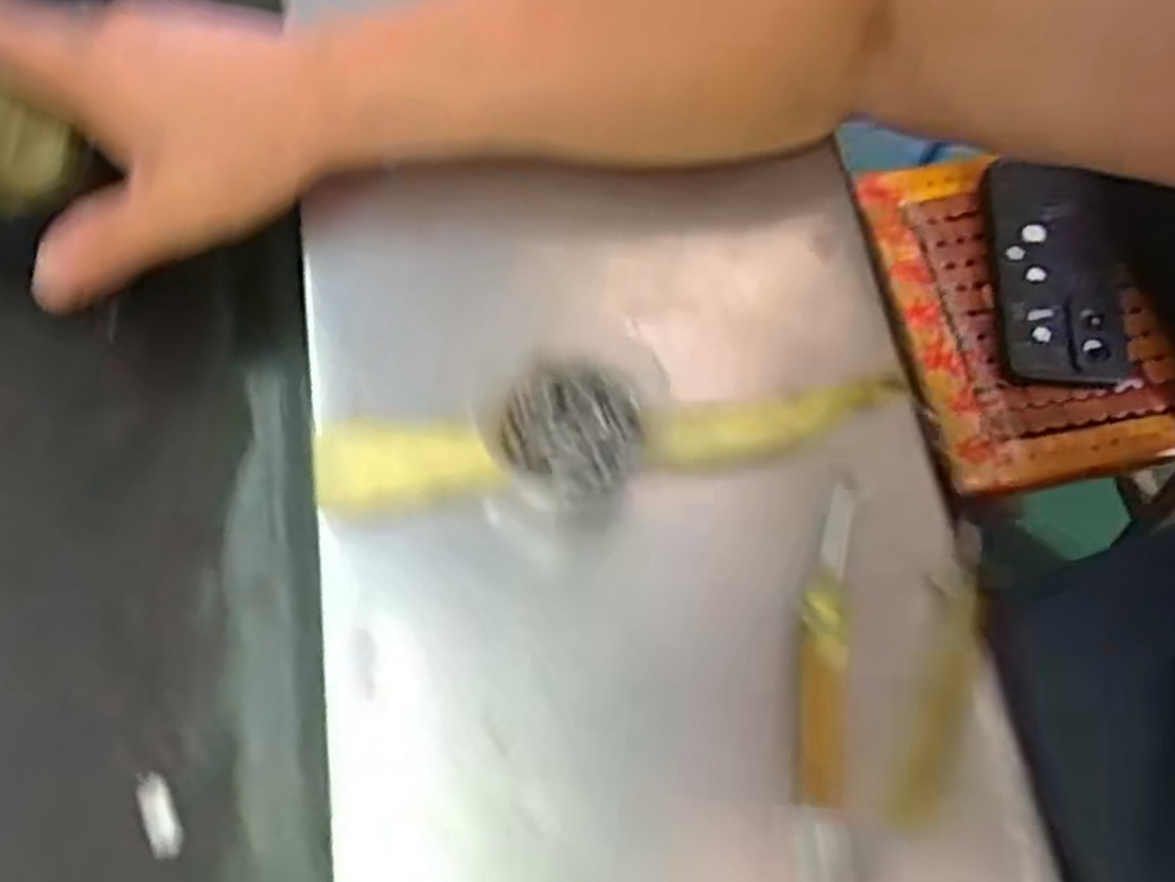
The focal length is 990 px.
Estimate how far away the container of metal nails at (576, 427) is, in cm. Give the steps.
Edge pixels: (506, 393), (636, 471)
True span ~ 5.3 cm
Span in pixels = sqrt((636 - 506)**2 + (471 - 393)**2) = 152 px
Depth = focal length * true span / span in pixels = 990 * 5.3 / 152 = 34.5 cm
